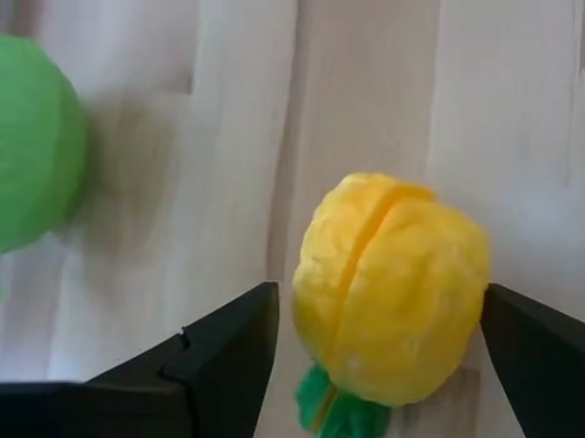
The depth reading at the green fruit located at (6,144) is twelve centimetres.
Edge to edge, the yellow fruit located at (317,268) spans five centimetres.
